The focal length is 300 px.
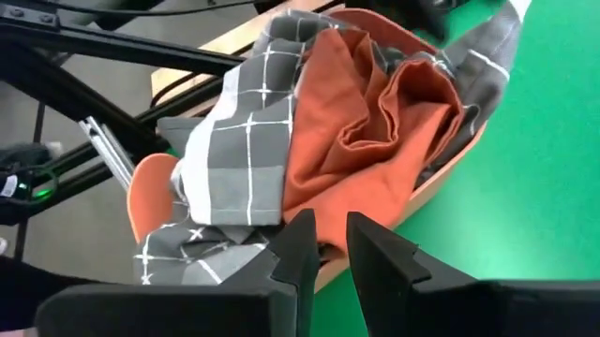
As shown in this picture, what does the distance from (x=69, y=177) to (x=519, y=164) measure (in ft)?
1.998

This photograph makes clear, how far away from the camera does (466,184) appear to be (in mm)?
298

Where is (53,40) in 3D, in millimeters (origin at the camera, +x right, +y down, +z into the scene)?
(-220, -114, 265)

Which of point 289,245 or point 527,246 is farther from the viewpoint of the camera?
point 527,246

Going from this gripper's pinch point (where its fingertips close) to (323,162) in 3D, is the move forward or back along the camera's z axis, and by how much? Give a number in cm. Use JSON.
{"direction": "forward", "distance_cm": 8.2}

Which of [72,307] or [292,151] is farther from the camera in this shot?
[292,151]

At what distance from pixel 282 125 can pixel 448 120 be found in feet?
0.337

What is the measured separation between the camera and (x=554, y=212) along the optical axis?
10.41 inches

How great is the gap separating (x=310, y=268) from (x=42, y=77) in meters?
0.357

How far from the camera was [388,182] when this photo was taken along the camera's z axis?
6.68 inches

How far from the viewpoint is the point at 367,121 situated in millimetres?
192

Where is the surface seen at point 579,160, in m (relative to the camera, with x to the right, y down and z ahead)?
(0.253, -0.009, 0.275)

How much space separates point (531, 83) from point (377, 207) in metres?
0.277

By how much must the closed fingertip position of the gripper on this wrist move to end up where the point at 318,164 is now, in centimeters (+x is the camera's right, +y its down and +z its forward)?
(-0.1, -2.2, 8.1)

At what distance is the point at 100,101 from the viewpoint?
34.7 cm

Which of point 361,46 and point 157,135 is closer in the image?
point 361,46

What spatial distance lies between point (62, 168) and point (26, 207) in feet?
0.240

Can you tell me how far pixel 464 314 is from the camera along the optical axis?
0.136 feet

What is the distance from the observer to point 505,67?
0.182 m

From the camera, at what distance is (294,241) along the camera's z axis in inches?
3.09

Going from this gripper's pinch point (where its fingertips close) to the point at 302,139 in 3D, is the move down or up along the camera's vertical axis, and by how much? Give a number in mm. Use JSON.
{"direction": "up", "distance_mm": 37}

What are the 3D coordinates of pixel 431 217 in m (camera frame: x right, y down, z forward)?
(0.125, 0.046, 0.296)

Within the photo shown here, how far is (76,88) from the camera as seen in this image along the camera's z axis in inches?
12.60

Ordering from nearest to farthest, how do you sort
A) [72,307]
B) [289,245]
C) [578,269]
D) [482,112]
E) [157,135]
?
[72,307] < [289,245] < [482,112] < [578,269] < [157,135]

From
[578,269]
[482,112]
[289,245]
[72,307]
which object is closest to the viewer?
[72,307]

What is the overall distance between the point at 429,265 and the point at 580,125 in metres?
0.330

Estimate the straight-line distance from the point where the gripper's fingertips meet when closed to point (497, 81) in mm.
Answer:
146
